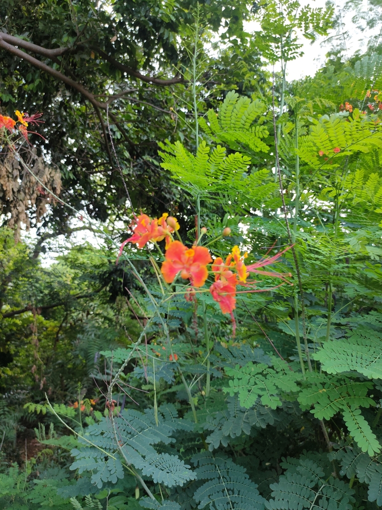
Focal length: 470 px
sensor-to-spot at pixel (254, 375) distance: 1.3 metres
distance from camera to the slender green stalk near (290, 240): 1.3 metres
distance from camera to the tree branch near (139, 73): 2.6 metres
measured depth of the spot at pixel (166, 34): 2.4 metres
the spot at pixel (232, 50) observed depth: 2.7 metres
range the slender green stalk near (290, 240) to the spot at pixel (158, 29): 1.7 metres
